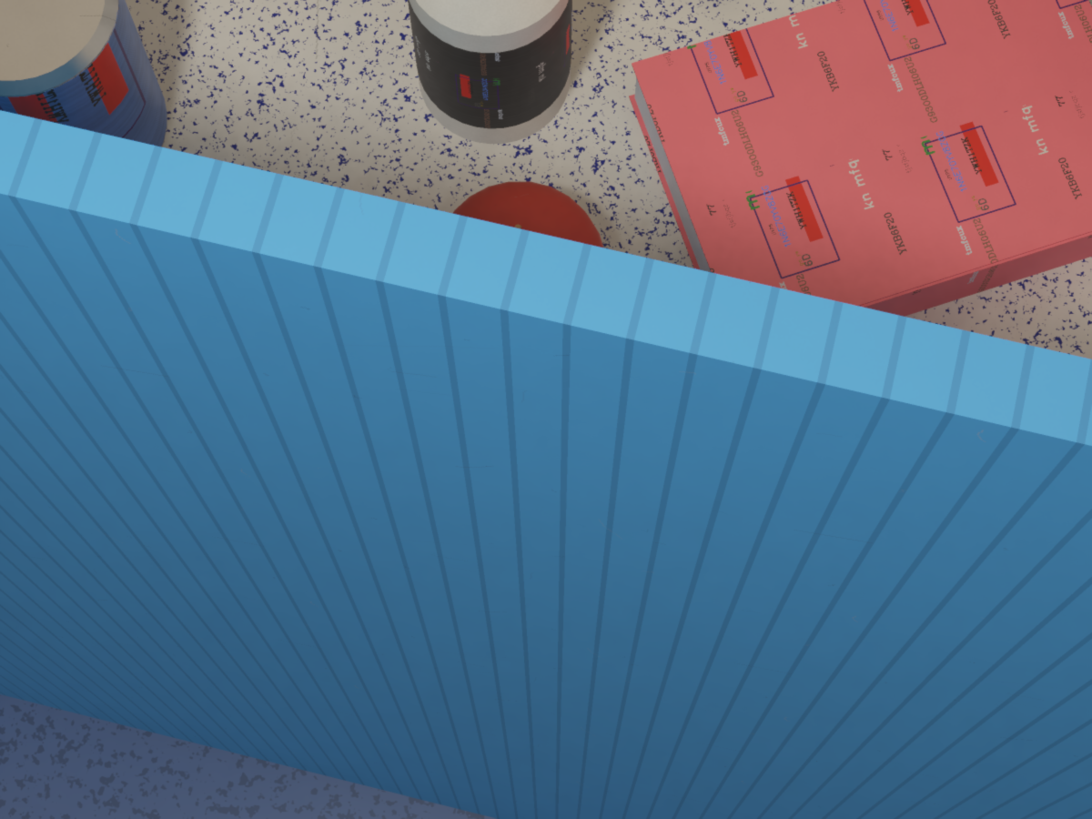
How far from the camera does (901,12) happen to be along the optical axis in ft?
2.771

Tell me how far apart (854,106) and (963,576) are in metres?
0.300

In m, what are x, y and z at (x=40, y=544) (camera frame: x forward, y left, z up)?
(0.900, 0.220, -0.059)

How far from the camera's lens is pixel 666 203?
2.798 ft

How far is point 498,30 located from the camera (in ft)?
2.523

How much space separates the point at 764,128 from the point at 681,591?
0.228 metres

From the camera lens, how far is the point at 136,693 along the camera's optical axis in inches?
52.43

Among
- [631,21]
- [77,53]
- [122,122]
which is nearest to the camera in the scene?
[77,53]

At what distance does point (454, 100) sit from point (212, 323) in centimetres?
32.0

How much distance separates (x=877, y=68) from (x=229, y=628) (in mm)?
405

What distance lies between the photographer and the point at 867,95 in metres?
0.833

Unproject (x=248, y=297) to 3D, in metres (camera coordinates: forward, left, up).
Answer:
(0.504, 0.072, 0.027)

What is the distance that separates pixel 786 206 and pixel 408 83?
171 millimetres

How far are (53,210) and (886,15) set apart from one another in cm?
45.9

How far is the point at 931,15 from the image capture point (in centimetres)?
84.4

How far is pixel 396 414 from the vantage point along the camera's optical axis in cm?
56.9

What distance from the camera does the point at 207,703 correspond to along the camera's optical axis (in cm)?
129.1

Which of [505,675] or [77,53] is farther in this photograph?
[505,675]

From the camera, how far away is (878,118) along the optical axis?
0.830m

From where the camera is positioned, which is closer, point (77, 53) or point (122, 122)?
point (77, 53)

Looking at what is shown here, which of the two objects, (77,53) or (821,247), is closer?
(77,53)

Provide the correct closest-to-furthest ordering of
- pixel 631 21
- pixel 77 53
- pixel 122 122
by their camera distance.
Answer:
pixel 77 53 < pixel 122 122 < pixel 631 21

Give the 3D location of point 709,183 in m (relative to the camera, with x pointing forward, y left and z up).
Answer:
(0.822, -0.065, 0.090)
